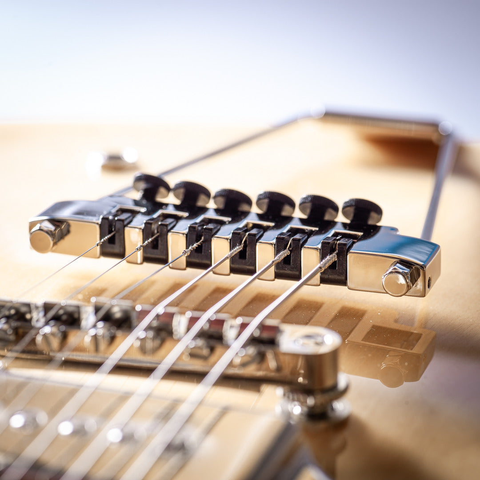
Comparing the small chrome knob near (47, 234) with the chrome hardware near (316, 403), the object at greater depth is the small chrome knob.
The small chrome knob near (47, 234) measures 7 mm across.
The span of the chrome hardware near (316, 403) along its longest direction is 14 mm.
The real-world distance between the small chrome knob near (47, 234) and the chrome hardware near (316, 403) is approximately 91 mm.
